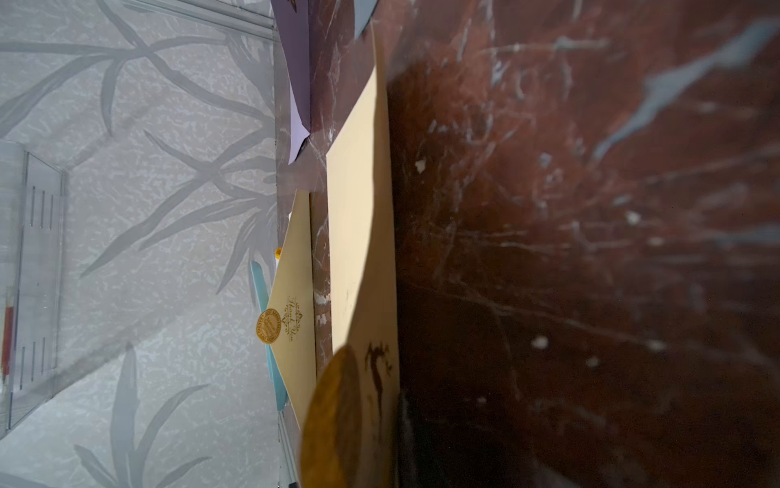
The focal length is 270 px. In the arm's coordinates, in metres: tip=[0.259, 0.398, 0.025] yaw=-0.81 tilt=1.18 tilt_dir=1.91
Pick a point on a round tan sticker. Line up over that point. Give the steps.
Round tan sticker: at (269, 322)
Going straight down, the gripper lands at: (422, 391)
Offset right in the picture ≈ -0.143 m
Offset up in the picture ≈ -0.014 m (as if seen from straight overhead; perspective puts the point's pixel above the landing spot)
Picture right, in the arm's axes = (cos(yaw), sin(yaw)) = (cos(-0.81), sin(-0.81)) = (0.689, -0.724)
Picture up, in the arm's axes = (-sin(yaw), cos(yaw)) = (0.724, 0.689)
Move = offset right × picture right + offset up × picture up = -0.143 × (0.689, -0.724) + (-0.014) × (0.724, 0.689) = (-0.109, 0.094) m
Goal = tip + move = (0.259, 0.398) + (-0.109, 0.094) = (0.150, 0.492) m
Distance to move = √((-0.109)² + 0.094²) = 0.144 m
Lined up to begin with (within 0.02 m)? 0.144 ≥ 0.02, so no
